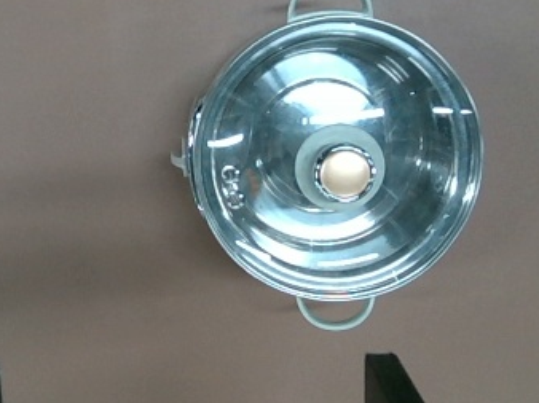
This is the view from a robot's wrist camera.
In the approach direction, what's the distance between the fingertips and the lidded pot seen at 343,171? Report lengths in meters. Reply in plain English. The along-axis distance from the fingertips to the lidded pot seen at 343,171 works out to 0.303 meters.
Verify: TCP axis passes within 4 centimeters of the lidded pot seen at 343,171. No.
